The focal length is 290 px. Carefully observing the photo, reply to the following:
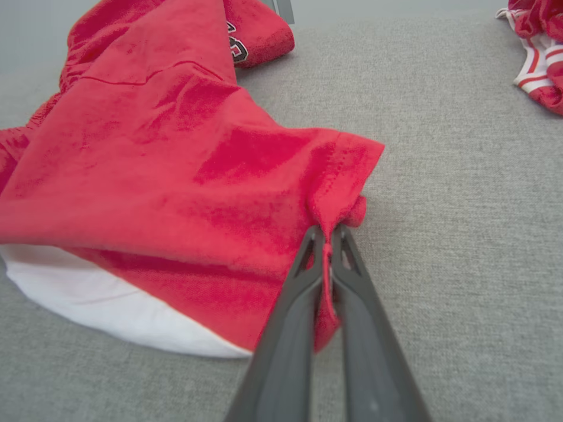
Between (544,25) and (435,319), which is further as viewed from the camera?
(544,25)

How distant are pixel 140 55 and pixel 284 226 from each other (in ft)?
0.573

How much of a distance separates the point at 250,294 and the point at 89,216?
83mm

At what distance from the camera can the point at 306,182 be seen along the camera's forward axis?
11.3 centimetres

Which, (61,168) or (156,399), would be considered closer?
(156,399)

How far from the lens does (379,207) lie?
145 mm

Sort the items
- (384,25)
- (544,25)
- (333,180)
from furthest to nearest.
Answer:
(384,25), (544,25), (333,180)

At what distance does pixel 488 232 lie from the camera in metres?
0.124

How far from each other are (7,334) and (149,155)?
12.0 cm

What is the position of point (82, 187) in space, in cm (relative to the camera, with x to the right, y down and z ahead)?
(-10.9, -1.3, 17.3)

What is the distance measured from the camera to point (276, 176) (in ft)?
0.411

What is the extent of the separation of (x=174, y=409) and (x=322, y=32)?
13.19 inches

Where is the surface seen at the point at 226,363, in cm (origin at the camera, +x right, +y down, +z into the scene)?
(-2.3, 6.4, 12.6)

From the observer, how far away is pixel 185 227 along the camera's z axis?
0.130m

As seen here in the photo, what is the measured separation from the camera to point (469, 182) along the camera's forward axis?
5.53 inches

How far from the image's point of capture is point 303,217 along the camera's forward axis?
11.2 cm

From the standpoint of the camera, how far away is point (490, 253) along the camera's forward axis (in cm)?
11.9

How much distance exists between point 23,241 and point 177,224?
0.275ft

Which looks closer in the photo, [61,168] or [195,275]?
[195,275]

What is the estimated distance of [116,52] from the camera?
0.706 feet

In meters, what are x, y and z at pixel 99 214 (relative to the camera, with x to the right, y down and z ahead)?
(-0.082, 0.002, 0.142)

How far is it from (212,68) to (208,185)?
85mm

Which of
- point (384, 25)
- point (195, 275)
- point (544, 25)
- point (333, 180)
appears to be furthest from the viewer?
point (384, 25)
